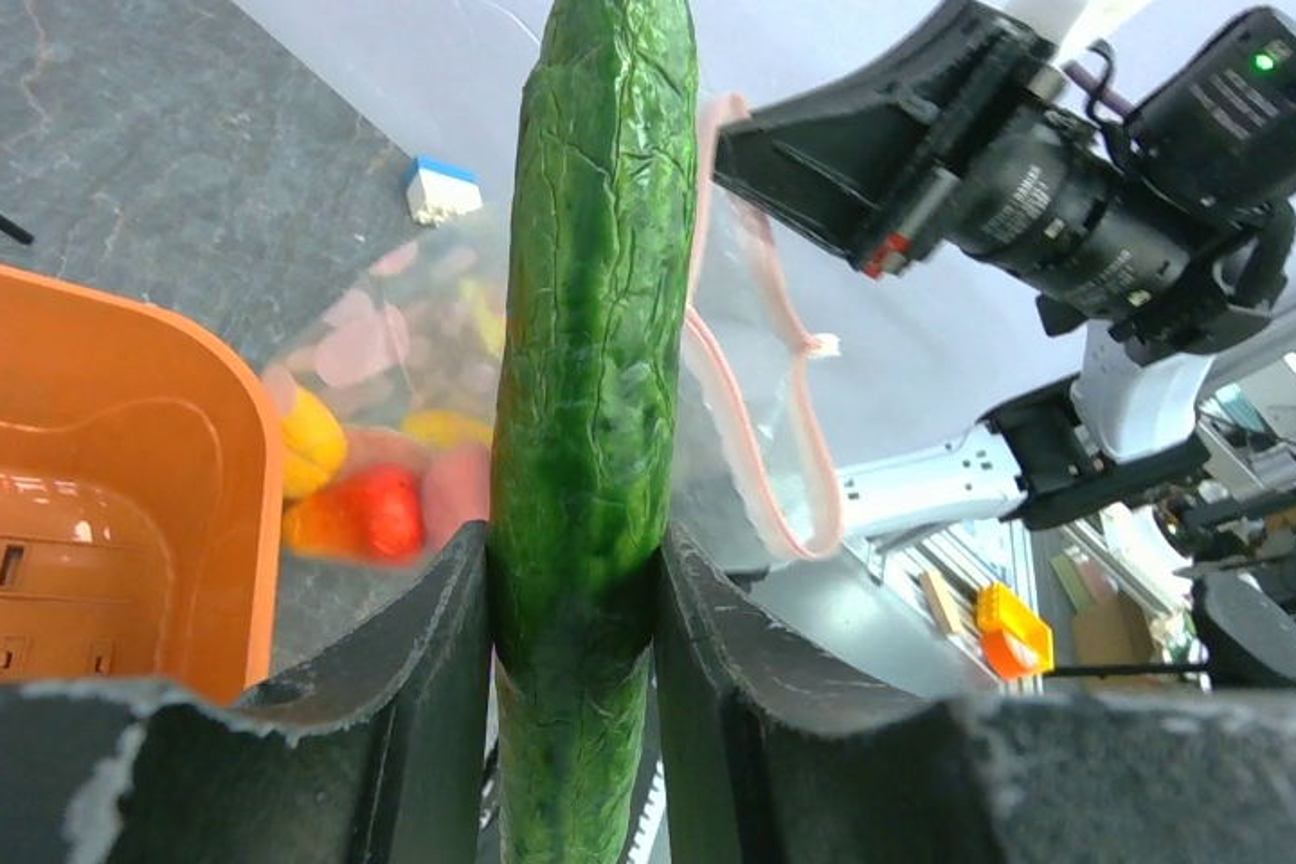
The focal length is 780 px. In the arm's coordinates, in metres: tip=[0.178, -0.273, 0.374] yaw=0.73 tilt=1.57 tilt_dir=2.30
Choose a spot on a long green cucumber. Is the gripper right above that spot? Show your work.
Long green cucumber: pixel (605, 193)
Spot straight below the gripper: (573, 531)
Offset right in the picture ~ -0.031 m (measured in the arm's xy plane; from this camera angle, the point appears right of the landing spot)
Offset up in the picture ~ 0.012 m
Picture right, in the arm's axes = (cos(yaw), sin(yaw)) = (cos(0.73), sin(0.73)) = (0.745, 0.667)
Picture up, in the arm's axes = (-sin(yaw), cos(yaw)) = (-0.667, 0.745)
Move = offset right * picture right + offset up * picture up = -0.031 * (0.745, 0.667) + 0.012 * (-0.667, 0.745) = (-0.031, -0.012) m
Goal = tip + move = (0.178, -0.273) + (-0.031, -0.012) = (0.147, -0.285) m
Distance to move = sqrt((-0.031)**2 + (-0.012)**2) = 0.033 m
Lined up (within 0.02 m)? 0.033 >= 0.02, so no
